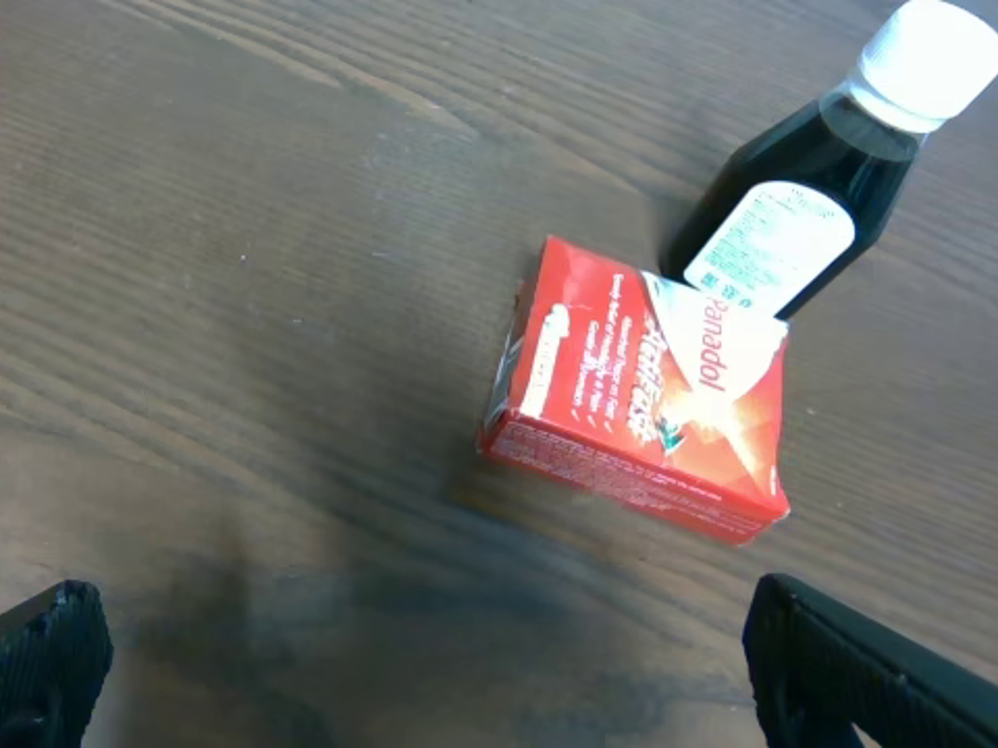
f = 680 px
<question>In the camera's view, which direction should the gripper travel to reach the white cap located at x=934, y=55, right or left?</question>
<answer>right</answer>
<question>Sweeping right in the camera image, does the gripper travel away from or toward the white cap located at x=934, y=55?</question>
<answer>toward</answer>
